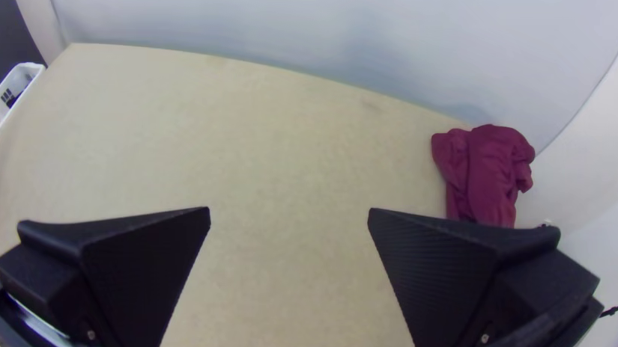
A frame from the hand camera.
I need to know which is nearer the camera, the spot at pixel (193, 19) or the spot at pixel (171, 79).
The spot at pixel (171, 79).

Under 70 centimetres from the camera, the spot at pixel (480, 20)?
Yes.

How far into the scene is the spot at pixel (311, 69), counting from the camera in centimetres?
Roughly 57.9 centimetres.

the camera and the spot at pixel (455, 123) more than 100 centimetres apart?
No.

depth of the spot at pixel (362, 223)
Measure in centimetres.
Roughly 32.5 centimetres.

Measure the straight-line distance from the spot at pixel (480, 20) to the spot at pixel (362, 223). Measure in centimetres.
Roughly 44.6 centimetres.

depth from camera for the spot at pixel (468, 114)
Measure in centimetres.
Roughly 55.8 centimetres.

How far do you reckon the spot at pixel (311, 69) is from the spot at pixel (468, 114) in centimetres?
Roughly 42.0 centimetres.

